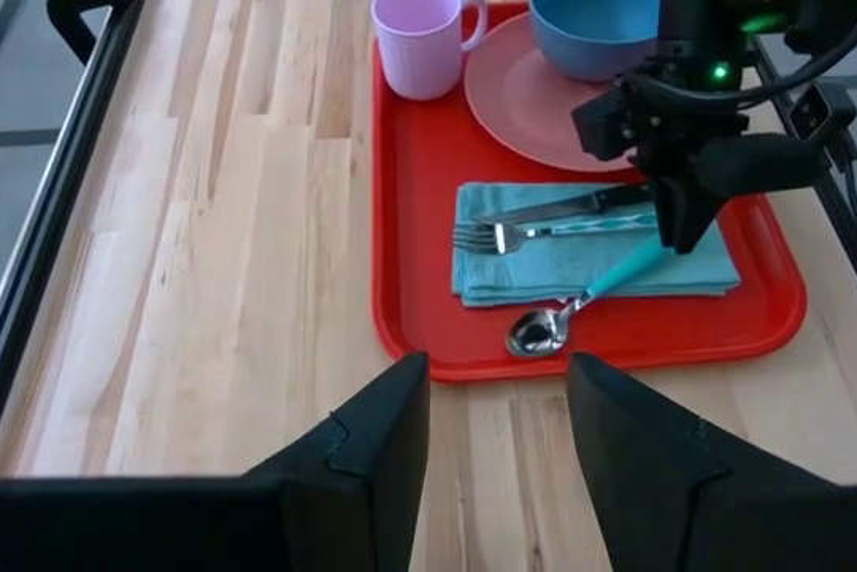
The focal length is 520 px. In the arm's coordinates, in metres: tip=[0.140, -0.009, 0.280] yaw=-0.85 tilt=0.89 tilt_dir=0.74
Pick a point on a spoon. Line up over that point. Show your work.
Spoon: pixel (540, 332)
Spot straight below the gripper: (486, 530)
Error right in the picture ≈ 0.047 m
Error up in the picture ≈ 0.145 m
Picture right, in the arm's axes = (cos(yaw), sin(yaw)) = (cos(-0.85), sin(-0.85)) = (0.660, -0.751)
Picture up, in the arm's axes = (-sin(yaw), cos(yaw)) = (0.751, 0.660)
Move = error right · picture right + error up · picture up = 0.047 · (0.660, -0.751) + 0.145 · (0.751, 0.660) = (0.140, 0.060) m
Target = tip + move = (0.140, -0.009) + (0.140, 0.060) = (0.280, 0.051) m
Length of the move = √(0.140² + 0.060²) = 0.152 m
Lined up already (within 0.02 m)? 0.152 ≥ 0.02, so no
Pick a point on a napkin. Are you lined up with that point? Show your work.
Napkin: pixel (694, 266)
Spot straight below the gripper: (486, 530)
Error right in the picture ≈ 0.183 m
Error up in the picture ≈ 0.204 m
Picture right, in the arm's axes = (cos(yaw), sin(yaw)) = (cos(-0.85), sin(-0.85)) = (0.660, -0.751)
Picture up, in the arm's axes = (-sin(yaw), cos(yaw)) = (0.751, 0.660)
Move = error right · picture right + error up · picture up = 0.183 · (0.660, -0.751) + 0.204 · (0.751, 0.660) = (0.274, -0.003) m
Target = tip + move = (0.140, -0.009) + (0.274, -0.003) = (0.414, -0.012) m
Length of the move = √(0.274² + (-0.003)²) = 0.274 m
Lined up (within 0.02 m)? 0.274 ≥ 0.02, so no
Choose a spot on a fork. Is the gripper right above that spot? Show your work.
Fork: pixel (551, 231)
Spot straight below the gripper: (486, 530)
Error right in the picture ≈ 0.064 m
Error up in the picture ≈ 0.243 m
Picture right, in the arm's axes = (cos(yaw), sin(yaw)) = (cos(-0.85), sin(-0.85)) = (0.660, -0.751)
Picture up, in the arm's axes = (-sin(yaw), cos(yaw)) = (0.751, 0.660)
Move = error right · picture right + error up · picture up = 0.064 · (0.660, -0.751) + 0.243 · (0.751, 0.660) = (0.225, 0.112) m
Target = tip + move = (0.140, -0.009) + (0.225, 0.112) = (0.365, 0.103) m
Length of the move = √(0.225² + 0.112²) = 0.251 m
Lined up (within 0.02 m)? 0.251 ≥ 0.02, so no
